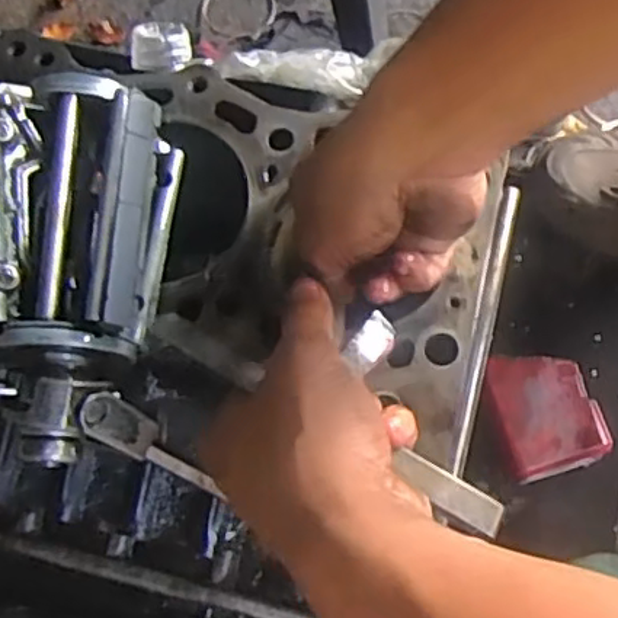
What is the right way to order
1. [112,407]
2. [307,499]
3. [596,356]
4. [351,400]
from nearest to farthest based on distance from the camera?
[307,499] → [351,400] → [112,407] → [596,356]

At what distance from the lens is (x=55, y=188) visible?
14.28 inches

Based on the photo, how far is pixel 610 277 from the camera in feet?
3.002

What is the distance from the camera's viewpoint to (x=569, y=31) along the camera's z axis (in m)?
0.259

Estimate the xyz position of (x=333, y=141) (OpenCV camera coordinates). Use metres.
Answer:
(0.010, -0.070, 0.341)

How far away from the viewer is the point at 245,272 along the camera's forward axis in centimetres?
40.8

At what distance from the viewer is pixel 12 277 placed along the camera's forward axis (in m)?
0.347

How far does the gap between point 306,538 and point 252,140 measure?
0.239 metres

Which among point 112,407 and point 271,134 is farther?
point 271,134

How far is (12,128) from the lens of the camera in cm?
36.2

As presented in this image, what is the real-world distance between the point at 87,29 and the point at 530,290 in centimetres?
66.8

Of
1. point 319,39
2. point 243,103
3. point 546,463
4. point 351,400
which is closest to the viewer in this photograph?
point 351,400

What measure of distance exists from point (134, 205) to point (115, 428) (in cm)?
9.5

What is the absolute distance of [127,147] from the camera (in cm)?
35.0

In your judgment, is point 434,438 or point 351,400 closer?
point 351,400

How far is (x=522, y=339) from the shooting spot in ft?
3.040

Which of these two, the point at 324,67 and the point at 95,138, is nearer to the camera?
the point at 95,138

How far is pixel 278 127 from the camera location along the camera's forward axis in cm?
43.2

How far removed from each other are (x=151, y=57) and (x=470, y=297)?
0.591m

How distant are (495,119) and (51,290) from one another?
0.631 ft

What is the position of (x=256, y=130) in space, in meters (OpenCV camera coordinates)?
(-0.028, -0.095, 0.433)

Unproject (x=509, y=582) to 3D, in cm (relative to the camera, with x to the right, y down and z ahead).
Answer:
(5.6, 7.6, 22.7)

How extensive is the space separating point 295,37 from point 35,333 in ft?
2.719
